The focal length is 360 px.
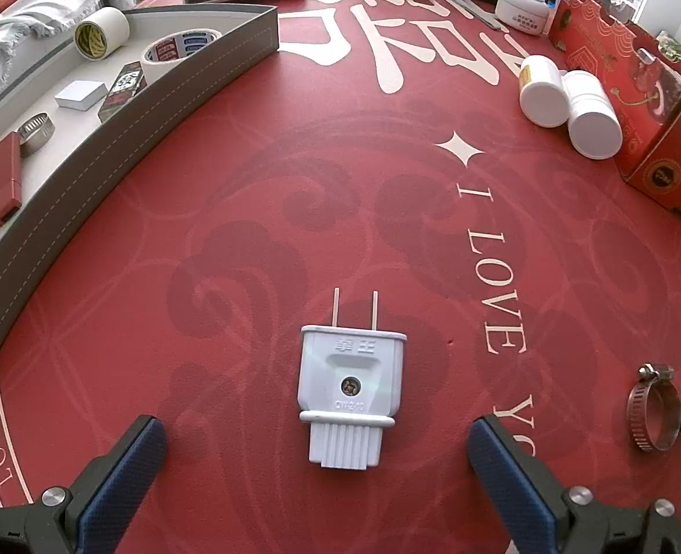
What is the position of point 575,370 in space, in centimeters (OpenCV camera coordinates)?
(9.8, 3.5, 12.1)

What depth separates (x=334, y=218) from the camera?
0.480ft

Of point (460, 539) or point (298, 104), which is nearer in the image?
point (460, 539)

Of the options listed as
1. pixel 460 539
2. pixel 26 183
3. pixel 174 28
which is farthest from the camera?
pixel 174 28

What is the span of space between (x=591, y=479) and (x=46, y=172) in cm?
31.9

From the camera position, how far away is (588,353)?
4.93 inches

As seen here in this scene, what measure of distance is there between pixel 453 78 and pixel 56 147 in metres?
0.268

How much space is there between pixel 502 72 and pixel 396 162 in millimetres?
168

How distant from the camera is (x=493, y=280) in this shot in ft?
0.452

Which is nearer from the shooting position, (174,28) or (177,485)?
(177,485)

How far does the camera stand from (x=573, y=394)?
11.6 centimetres

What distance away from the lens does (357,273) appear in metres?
0.135

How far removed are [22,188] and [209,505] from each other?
20.9cm

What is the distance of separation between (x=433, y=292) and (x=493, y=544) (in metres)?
0.097

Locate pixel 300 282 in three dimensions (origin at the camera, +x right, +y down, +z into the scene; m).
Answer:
(-0.015, 0.002, 0.131)

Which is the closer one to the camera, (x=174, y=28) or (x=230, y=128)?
(x=230, y=128)

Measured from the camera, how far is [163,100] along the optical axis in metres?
0.152

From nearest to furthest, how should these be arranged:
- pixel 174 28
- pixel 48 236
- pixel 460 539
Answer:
1. pixel 460 539
2. pixel 48 236
3. pixel 174 28

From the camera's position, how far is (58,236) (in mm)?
126

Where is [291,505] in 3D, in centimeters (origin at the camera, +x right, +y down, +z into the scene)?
(-1.5, 7.1, 9.5)

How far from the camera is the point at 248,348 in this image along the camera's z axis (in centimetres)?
11.8

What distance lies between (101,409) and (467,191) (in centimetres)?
18.1

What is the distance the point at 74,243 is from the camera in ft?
0.444
